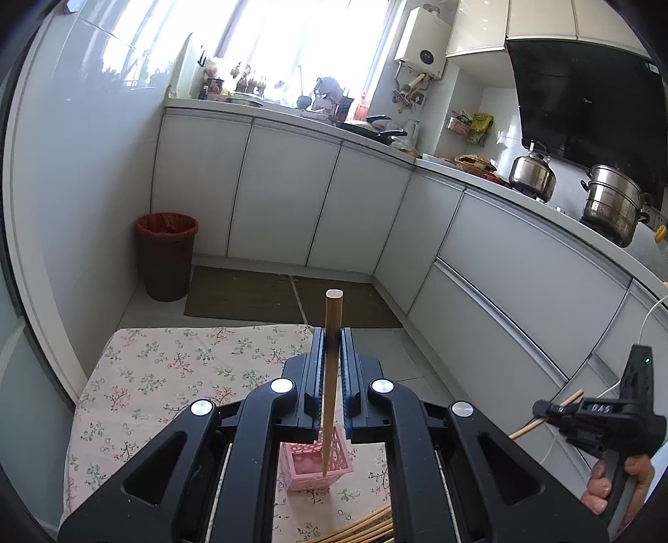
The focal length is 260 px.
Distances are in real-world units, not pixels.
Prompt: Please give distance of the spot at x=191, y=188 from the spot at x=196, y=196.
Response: 0.05m

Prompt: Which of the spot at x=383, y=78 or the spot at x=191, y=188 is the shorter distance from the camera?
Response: the spot at x=191, y=188

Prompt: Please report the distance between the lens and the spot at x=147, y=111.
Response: 0.57m

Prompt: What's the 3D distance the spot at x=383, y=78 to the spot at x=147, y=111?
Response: 1.45m

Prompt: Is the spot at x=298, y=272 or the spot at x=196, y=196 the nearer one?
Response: the spot at x=196, y=196

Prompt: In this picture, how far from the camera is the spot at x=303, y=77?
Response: 1.32m

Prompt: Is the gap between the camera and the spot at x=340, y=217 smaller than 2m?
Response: yes

